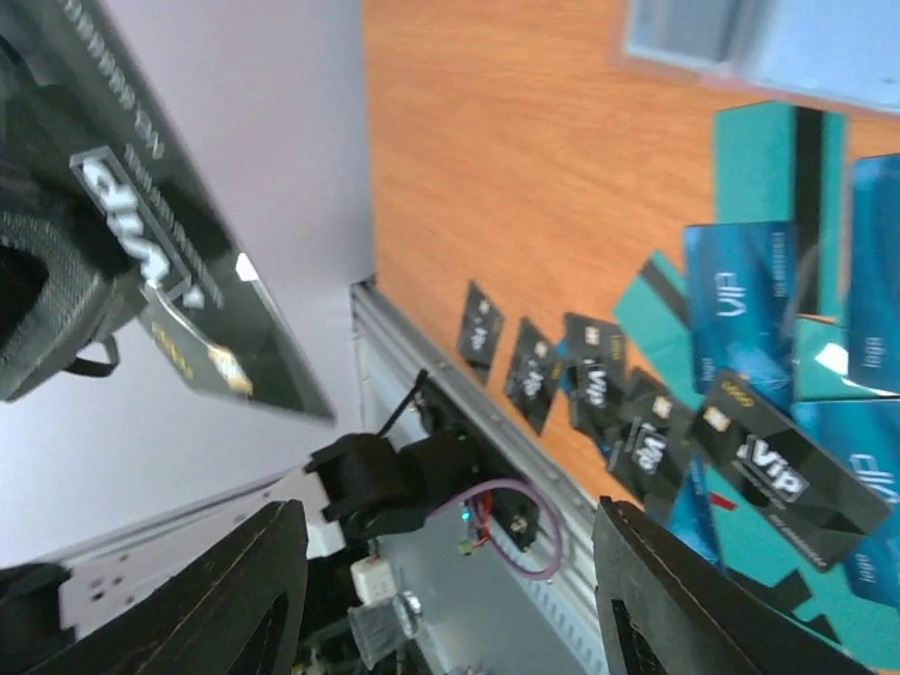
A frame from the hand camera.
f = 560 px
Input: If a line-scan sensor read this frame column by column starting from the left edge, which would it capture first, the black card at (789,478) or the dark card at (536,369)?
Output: The dark card.
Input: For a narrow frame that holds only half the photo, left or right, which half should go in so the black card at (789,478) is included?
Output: Right.
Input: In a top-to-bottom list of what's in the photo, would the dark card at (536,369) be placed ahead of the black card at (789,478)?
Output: Yes.
